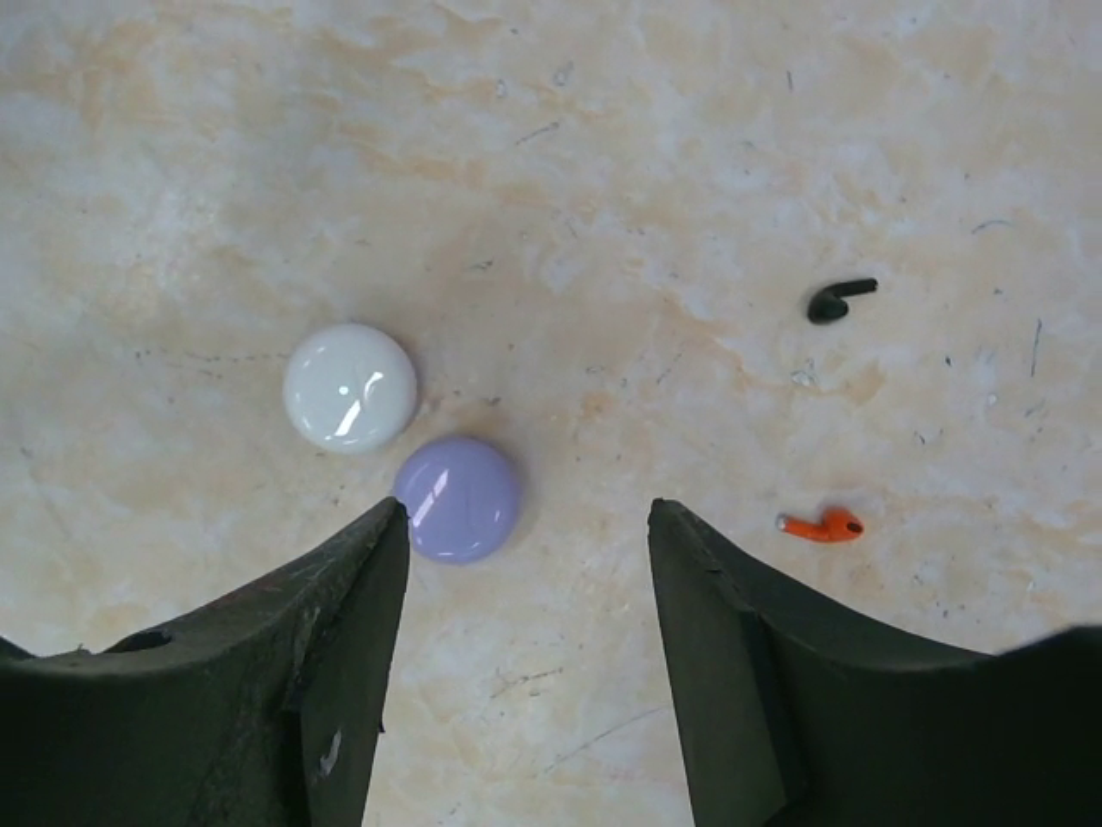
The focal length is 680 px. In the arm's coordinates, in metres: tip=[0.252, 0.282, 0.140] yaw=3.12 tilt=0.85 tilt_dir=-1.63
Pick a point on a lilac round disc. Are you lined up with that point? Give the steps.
Lilac round disc: at (457, 486)
Going straight down, the gripper lands at: (521, 461)
Error right in the picture ≈ -0.025 m
Error up in the picture ≈ -0.008 m
Picture right, in the arm's axes = (cos(yaw), sin(yaw)) = (cos(3.12), sin(3.12)) = (-1.000, 0.022)
Picture up, in the arm's axes = (-sin(yaw), cos(yaw)) = (-0.022, -1.000)
Move = error right × picture right + error up × picture up = -0.025 × (-1.000, 0.022) + (-0.008) × (-0.022, -1.000) = (0.025, 0.007) m
Target = tip + move = (0.252, 0.282) + (0.025, 0.007) = (0.277, 0.289) m
Distance to move = √(0.025² + 0.007²) = 0.026 m
Lined up (within 0.02 m)? 0.026 ≥ 0.02, so no
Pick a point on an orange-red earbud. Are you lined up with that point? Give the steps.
Orange-red earbud: at (839, 526)
Going straight down, the gripper lands at: (521, 461)
Error right in the picture ≈ 0.129 m
Error up in the picture ≈ -0.024 m
Picture right, in the arm's axes = (cos(yaw), sin(yaw)) = (cos(3.12), sin(3.12)) = (-1.000, 0.022)
Picture up, in the arm's axes = (-sin(yaw), cos(yaw)) = (-0.022, -1.000)
Move = error right × picture right + error up × picture up = 0.129 × (-1.000, 0.022) + (-0.024) × (-0.022, -1.000) = (-0.128, 0.027) m
Target = tip + move = (0.252, 0.282) + (-0.128, 0.027) = (0.124, 0.309) m
Distance to move = √((-0.128)² + 0.027²) = 0.131 m
Lined up (within 0.02 m)? 0.131 ≥ 0.02, so no
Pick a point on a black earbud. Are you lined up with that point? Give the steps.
Black earbud: at (829, 305)
Going straight down, the gripper lands at: (521, 461)
Error right in the picture ≈ 0.121 m
Error up in the picture ≈ 0.064 m
Picture right, in the arm's axes = (cos(yaw), sin(yaw)) = (cos(3.12), sin(3.12)) = (-1.000, 0.022)
Picture up, in the arm's axes = (-sin(yaw), cos(yaw)) = (-0.022, -1.000)
Move = error right × picture right + error up × picture up = 0.121 × (-1.000, 0.022) + 0.064 × (-0.022, -1.000) = (-0.122, -0.061) m
Target = tip + move = (0.252, 0.282) + (-0.122, -0.061) = (0.130, 0.221) m
Distance to move = √((-0.122)² + (-0.061)²) = 0.136 m
Lined up (within 0.02 m)? 0.136 ≥ 0.02, so no
